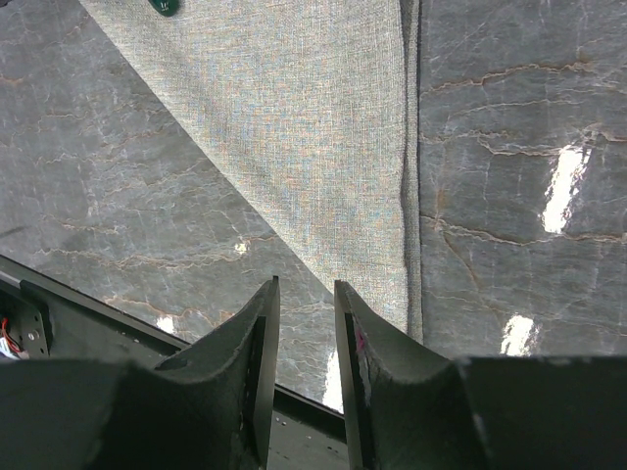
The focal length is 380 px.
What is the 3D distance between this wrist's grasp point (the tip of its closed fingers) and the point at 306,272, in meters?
0.081

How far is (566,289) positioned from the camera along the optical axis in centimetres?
16.6

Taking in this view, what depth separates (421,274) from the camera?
19.6 centimetres

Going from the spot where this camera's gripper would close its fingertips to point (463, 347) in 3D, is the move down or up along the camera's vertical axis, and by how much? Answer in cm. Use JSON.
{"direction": "down", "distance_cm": 3.6}

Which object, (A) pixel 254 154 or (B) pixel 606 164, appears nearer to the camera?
(B) pixel 606 164

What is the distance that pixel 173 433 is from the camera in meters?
0.044

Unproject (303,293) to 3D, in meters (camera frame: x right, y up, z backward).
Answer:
(-0.005, -0.035, -0.235)

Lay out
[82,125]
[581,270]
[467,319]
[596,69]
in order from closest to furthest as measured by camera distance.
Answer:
1. [596,69]
2. [581,270]
3. [467,319]
4. [82,125]

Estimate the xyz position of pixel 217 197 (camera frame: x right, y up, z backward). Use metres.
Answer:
(-0.061, 0.025, -0.246)

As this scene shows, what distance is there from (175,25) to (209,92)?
4.3cm

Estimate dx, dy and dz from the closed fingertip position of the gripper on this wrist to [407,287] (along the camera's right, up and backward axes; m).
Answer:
(0.052, -0.006, -0.052)

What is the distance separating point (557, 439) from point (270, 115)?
0.664ft

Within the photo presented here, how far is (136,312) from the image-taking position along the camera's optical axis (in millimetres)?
323

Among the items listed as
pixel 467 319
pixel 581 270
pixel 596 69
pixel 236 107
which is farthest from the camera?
pixel 236 107

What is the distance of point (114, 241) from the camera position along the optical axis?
12.20 inches

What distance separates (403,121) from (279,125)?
0.224 feet

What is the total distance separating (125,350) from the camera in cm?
34.6

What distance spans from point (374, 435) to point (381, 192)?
14.4cm

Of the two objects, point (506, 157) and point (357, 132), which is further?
point (357, 132)

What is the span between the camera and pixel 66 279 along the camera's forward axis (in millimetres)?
362

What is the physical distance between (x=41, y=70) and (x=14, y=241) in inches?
7.55

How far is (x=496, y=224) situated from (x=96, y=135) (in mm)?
278

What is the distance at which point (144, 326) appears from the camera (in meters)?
0.325

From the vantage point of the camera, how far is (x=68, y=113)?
0.293 metres

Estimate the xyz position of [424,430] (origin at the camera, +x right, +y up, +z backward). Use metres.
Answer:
(0.013, -0.023, -0.044)

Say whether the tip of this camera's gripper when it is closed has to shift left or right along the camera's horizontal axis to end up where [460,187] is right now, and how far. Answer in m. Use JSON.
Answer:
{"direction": "right", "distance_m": 0.071}

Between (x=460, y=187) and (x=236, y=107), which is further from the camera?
(x=236, y=107)
